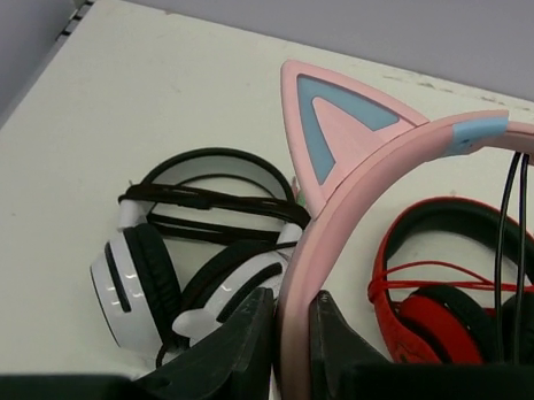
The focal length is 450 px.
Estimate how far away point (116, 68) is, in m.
0.501
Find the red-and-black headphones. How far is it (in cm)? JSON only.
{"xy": [439, 324], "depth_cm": 31.3}
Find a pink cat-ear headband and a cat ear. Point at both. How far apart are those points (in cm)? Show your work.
Pink cat-ear headband: at (355, 139), depth ≈ 14.6 cm
Cat ear: at (340, 120), depth ≈ 14.6 cm
Offset in the image plane ≈ 0.8 cm
Depth offset = 14.6 − 14.6 = 0.0 cm
Straight-line distance = √(offset in the image plane² + depth offset²) = √(0.8² + 0.0²) = 0.8 cm
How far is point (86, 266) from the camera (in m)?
0.397
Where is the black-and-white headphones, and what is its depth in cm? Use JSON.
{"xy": [146, 307], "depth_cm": 29.2}
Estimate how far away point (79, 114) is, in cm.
46.9
